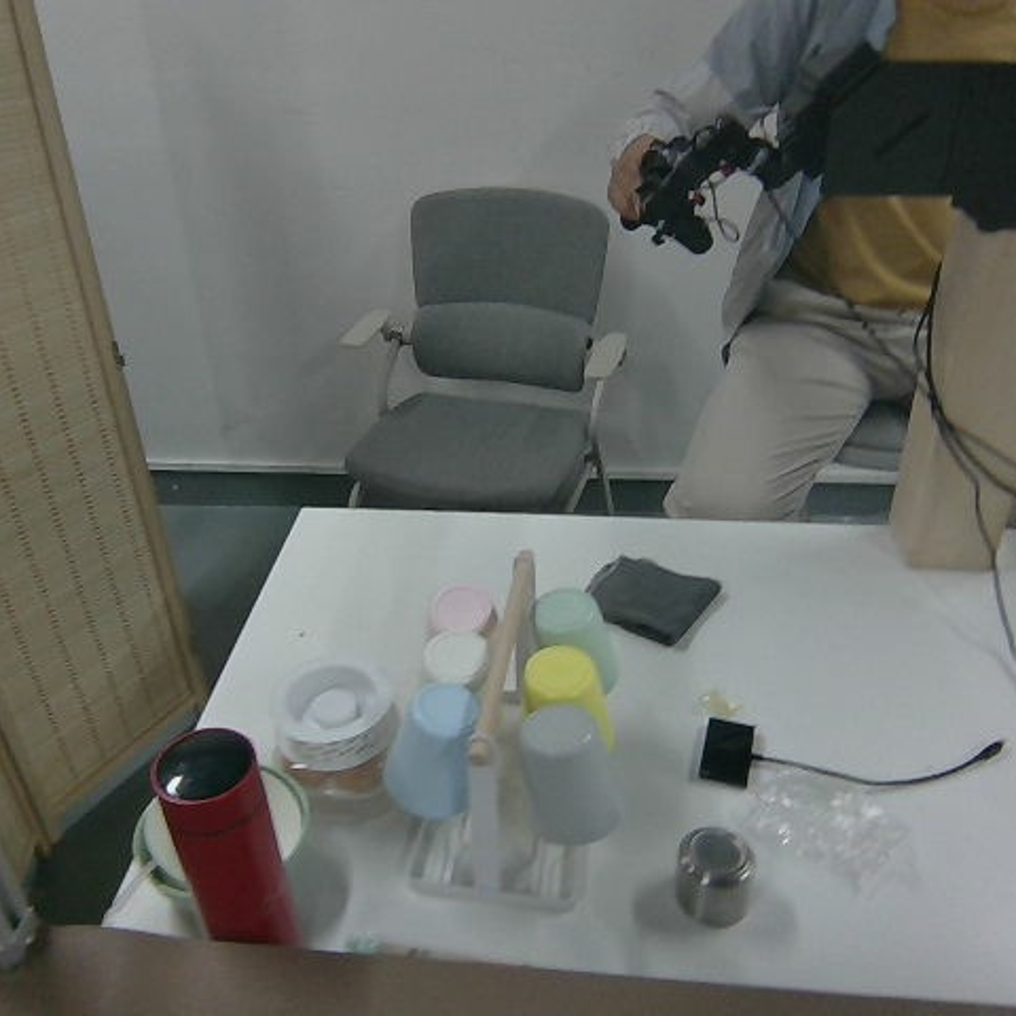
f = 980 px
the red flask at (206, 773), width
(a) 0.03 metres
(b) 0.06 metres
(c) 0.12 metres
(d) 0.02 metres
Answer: (b) 0.06 metres
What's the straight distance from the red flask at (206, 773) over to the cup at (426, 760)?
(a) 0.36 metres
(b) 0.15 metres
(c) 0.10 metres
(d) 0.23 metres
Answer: (b) 0.15 metres
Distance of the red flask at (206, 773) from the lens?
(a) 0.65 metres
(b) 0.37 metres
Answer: (a) 0.65 metres
